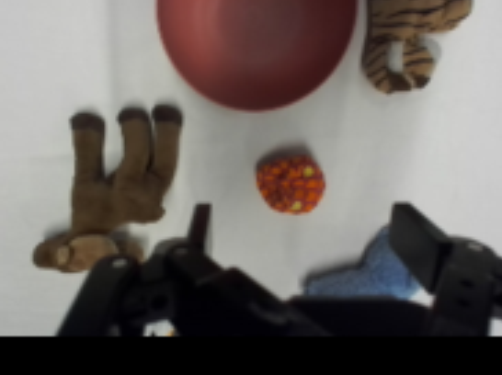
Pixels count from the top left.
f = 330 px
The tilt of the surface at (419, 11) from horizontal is 23°.
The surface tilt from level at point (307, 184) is 12°.
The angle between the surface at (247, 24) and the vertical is 88°.
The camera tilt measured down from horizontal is 67°.
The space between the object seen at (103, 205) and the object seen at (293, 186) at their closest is 0.090 m.
